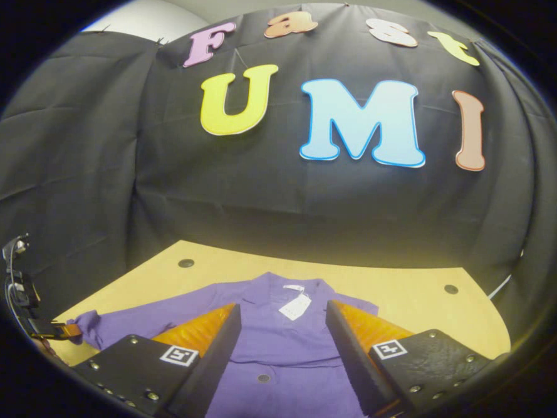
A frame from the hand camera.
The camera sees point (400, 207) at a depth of 0.51m.
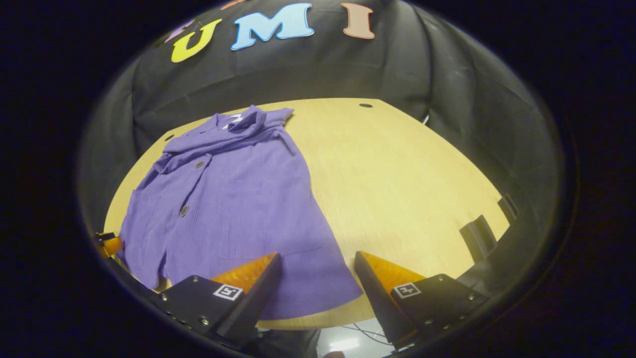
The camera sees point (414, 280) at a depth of 0.08m.
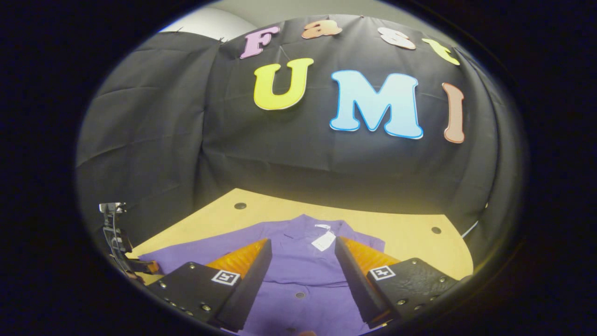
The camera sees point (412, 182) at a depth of 0.48m.
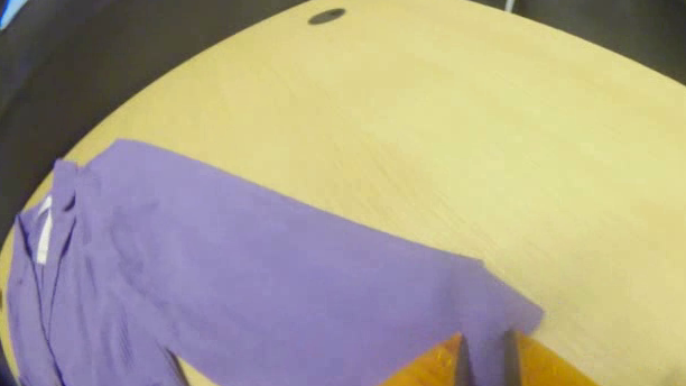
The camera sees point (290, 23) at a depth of 0.47m.
